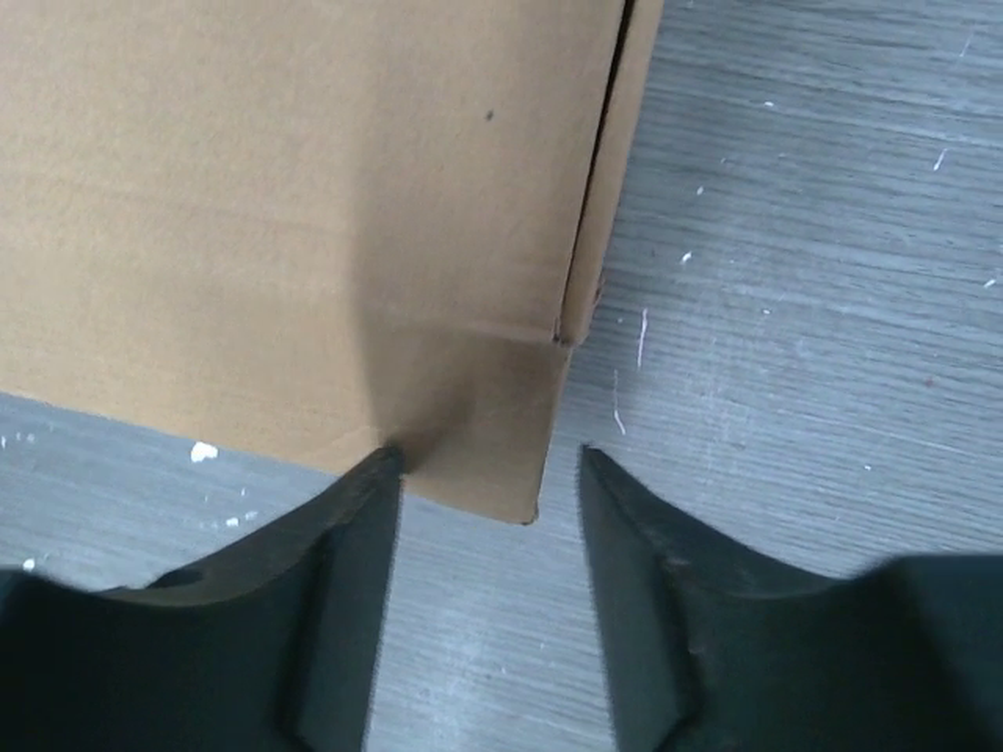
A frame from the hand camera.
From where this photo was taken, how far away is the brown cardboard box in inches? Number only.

5.3

